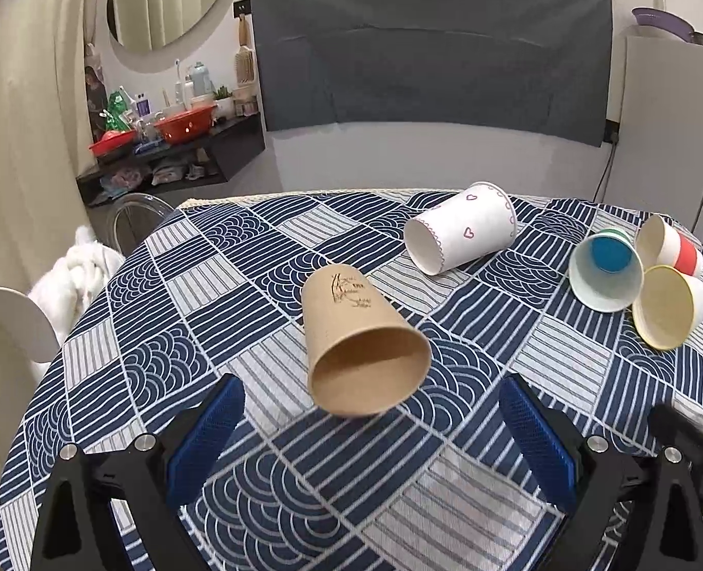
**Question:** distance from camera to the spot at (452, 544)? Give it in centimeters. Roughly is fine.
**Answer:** roughly 11 cm

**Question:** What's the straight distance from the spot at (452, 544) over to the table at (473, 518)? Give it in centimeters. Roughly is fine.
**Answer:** roughly 2 cm

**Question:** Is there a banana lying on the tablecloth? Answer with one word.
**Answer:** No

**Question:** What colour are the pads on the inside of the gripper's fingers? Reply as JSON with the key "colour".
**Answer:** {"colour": "blue"}

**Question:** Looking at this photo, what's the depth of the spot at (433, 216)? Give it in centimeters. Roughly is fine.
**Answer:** roughly 25 cm

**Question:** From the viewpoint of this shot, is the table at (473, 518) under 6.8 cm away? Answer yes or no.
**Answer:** no

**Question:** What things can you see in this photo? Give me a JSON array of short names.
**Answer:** ["paper cups", "patterned tablecloth", "gripper fingers", "grey cloth", "mirror", "black shelf", "red basin", "hairbrush", "curtain"]

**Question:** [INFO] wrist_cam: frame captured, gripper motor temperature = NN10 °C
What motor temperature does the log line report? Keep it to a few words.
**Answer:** NN10 °C

